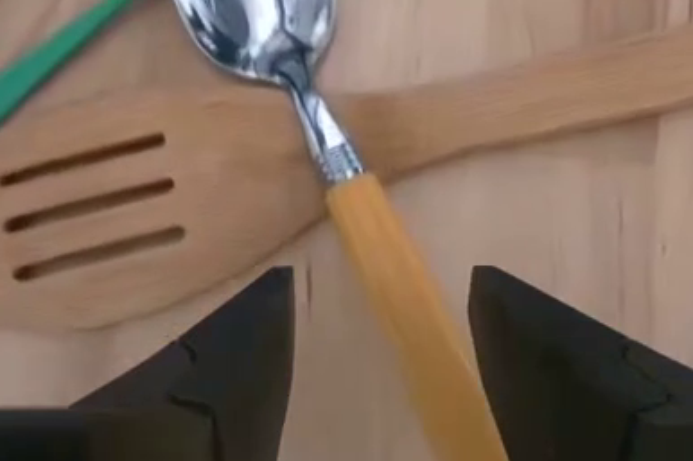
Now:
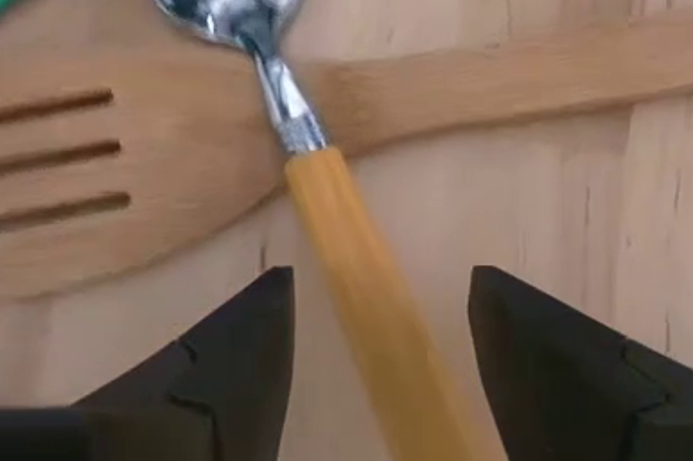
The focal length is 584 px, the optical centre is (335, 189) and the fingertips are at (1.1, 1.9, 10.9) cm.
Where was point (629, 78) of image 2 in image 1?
[652, 89]
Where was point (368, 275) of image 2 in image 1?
[407, 290]
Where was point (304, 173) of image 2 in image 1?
[343, 199]
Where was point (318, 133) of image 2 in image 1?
[355, 161]
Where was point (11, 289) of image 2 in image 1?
[81, 321]
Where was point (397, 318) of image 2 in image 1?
[438, 333]
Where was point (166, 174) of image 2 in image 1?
[215, 207]
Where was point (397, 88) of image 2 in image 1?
[427, 114]
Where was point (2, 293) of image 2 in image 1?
[73, 325]
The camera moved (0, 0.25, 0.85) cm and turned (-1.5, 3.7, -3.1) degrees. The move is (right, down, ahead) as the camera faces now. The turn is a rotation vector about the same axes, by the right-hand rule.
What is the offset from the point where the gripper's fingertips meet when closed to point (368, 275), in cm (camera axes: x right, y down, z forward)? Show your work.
In image 1: (407, 290)
Lens distortion: small
Without the rotation = (407, 290) rotated by (1.5, -3.7, 3.1) degrees = (364, 276)
Parallax in x = 364 - 368 = -4 px, too small to triangulate
Depth by eye ~ 11.5 cm
Right of the camera = (x - centre x) * depth / focal length = (368 - 335) * 11.5 / 584 = 0.6 cm
Down from the camera = (y - centre y) * depth / focal length = (275 - 189) * 11.5 / 584 = 1.7 cm
From the fingertips = (right, down, depth) - fingertips = (0.6, 1.7, 11.5) - (1.1, 1.9, 10.9) = (-0.5, -0.2, 0.6) cm
Would the fingertips close on that exact spot? maybe
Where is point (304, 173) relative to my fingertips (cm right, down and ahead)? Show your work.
In image 1: (343, 199)
Lens distortion: small, but the shift is too small to rely on once the turn is undone
Depth by eye ~ 12.6 cm
Right of the camera = (x - centre x) * depth / focal length = (304 - 335) * 12.6 / 584 = -0.7 cm
Down from the camera = (y - centre y) * depth / focal length = (173 - 189) * 12.6 / 584 = -0.3 cm
From the fingertips = (right, down, depth) - fingertips = (-0.7, -0.3, 12.6) - (1.1, 1.9, 10.9) = (-1.8, -2.2, 1.7) cm
Would the fingertips close on that exact spot? no
